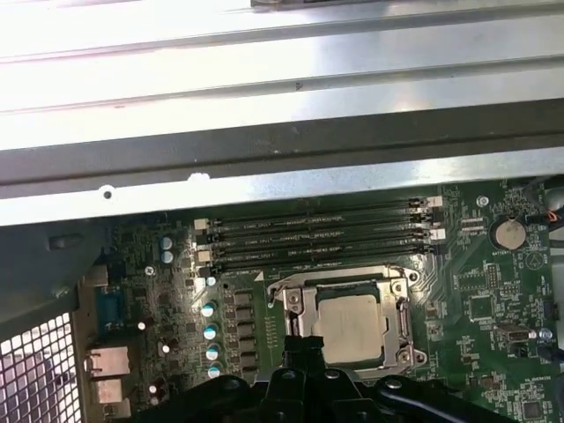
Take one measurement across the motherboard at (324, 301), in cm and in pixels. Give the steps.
True size ≈ 30.4 cm
Edges: (96, 301), (552, 301)
Size in the image = 552 - 96 = 456 px
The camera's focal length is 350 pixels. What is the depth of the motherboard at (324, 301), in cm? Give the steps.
Distance = focal length · true size / size in the image = 350 · 30.4 / 456 = 23.3 cm
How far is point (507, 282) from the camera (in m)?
0.236
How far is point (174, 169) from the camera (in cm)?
8.6
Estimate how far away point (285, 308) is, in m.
0.231
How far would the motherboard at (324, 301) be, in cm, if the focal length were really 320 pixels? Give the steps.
Distance = focal length · true size / size in the image = 320 · 30.4 / 456 = 21.3 cm
